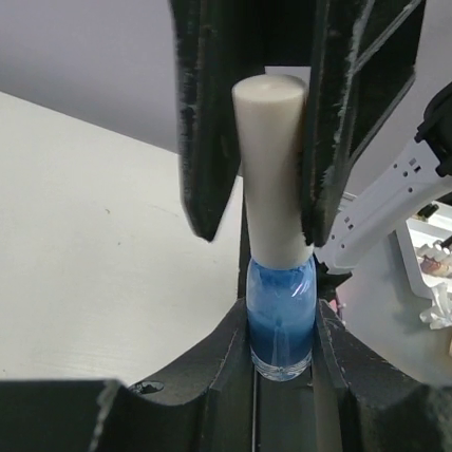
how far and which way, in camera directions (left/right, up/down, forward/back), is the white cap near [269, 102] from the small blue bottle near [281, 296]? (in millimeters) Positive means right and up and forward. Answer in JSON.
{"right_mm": -2, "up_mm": 39, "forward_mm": -31}
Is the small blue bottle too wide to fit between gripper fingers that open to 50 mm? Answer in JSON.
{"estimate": false}
